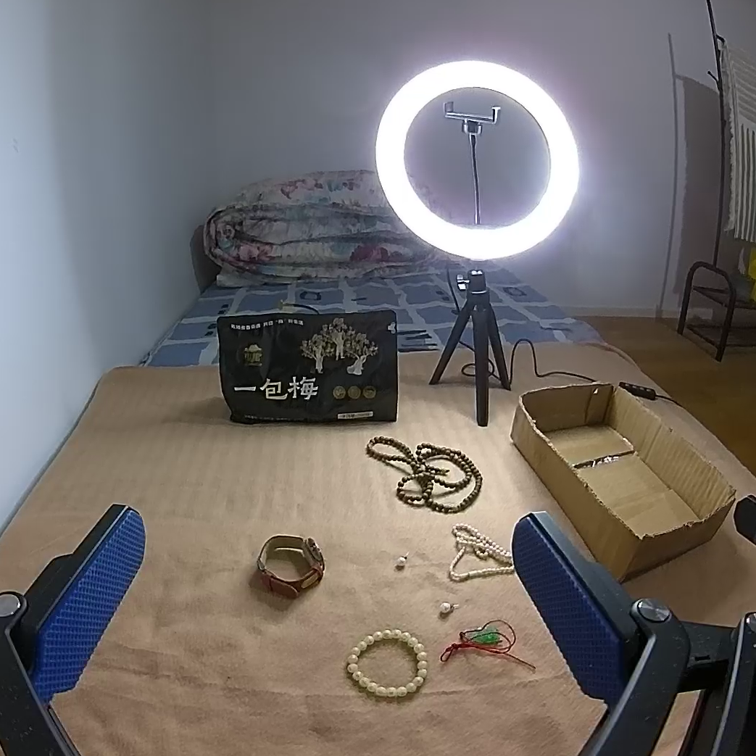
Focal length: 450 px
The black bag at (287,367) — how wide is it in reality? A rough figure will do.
~6in

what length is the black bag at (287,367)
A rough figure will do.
~9in

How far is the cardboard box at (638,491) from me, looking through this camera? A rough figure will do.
~16in

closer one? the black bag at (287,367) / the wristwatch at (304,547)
The wristwatch

